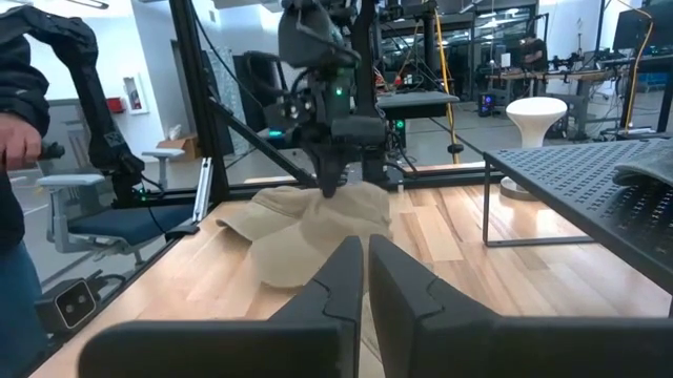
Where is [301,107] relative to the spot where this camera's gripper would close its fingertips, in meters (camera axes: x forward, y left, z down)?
(0.297, 0.049, -0.120)

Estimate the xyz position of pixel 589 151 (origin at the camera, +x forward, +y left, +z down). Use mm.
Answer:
(404, -306, -49)

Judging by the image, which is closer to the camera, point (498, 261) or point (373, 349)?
point (373, 349)

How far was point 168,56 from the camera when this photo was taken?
14.825 feet

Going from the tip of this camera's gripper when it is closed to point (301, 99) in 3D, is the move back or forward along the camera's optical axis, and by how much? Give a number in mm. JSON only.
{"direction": "forward", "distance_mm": 297}

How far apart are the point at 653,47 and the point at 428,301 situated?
16.545ft

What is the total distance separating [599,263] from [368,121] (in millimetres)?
342

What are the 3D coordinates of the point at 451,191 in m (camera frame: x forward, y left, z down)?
(0.715, -0.248, -0.002)

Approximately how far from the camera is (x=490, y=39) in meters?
4.11

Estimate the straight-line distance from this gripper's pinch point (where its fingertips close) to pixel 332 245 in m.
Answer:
0.33

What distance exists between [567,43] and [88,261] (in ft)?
16.67

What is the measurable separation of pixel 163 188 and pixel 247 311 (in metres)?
0.59

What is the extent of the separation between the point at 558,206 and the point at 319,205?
0.27 m

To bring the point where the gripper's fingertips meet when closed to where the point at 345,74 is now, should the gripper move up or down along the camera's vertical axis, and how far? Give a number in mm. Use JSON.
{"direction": "up", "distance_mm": 165}

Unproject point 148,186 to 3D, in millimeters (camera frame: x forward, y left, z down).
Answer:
(874, 475, -16)

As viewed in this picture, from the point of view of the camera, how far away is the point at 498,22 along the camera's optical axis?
4.07 meters

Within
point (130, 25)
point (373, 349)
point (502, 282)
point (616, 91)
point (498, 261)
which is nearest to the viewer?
point (373, 349)

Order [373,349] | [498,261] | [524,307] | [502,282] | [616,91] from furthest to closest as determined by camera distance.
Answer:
[616,91]
[498,261]
[502,282]
[524,307]
[373,349]

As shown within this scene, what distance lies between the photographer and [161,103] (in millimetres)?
4390

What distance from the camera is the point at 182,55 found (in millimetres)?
693

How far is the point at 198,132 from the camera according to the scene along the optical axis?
0.74 meters

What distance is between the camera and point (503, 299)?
376 mm

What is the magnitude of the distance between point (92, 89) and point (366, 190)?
66.3 cm

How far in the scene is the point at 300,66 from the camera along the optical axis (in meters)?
0.37

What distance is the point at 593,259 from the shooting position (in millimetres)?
430

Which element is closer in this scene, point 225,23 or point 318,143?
point 318,143

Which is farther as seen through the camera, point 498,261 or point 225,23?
point 225,23
